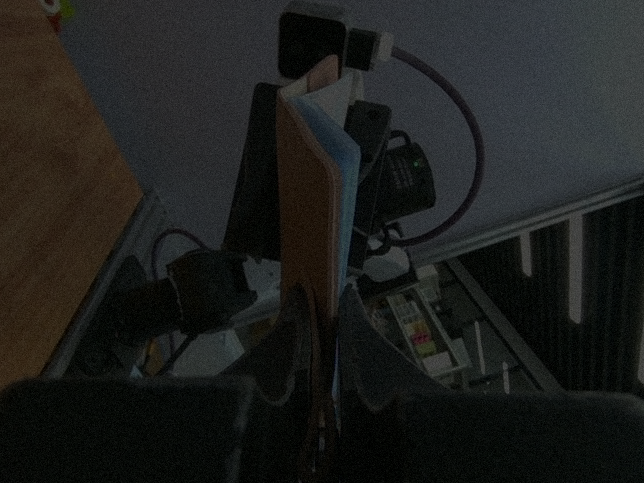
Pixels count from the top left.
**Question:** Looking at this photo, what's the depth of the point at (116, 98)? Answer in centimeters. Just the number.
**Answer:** 67.7

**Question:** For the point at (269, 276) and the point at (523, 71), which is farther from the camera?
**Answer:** point at (523, 71)

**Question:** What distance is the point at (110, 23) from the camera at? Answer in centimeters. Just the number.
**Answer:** 63.2

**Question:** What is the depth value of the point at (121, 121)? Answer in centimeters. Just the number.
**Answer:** 69.1

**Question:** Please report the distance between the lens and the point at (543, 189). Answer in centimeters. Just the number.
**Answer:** 85.0

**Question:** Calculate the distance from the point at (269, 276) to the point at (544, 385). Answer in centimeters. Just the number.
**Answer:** 452.7

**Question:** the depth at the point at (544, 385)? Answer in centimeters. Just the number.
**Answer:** 419.6

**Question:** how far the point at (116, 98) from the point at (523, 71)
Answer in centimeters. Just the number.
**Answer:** 66.8

